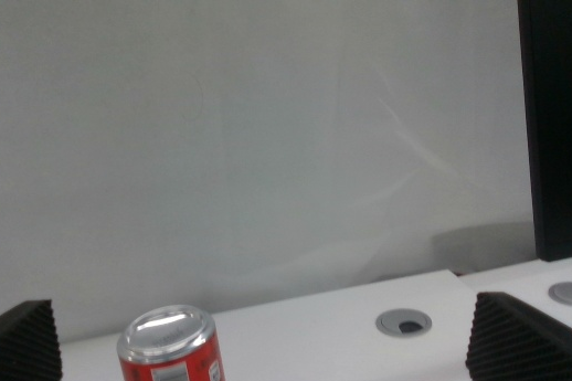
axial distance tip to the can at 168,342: 5.0 inches.
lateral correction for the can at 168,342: Left.
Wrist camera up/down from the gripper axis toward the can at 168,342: Down.
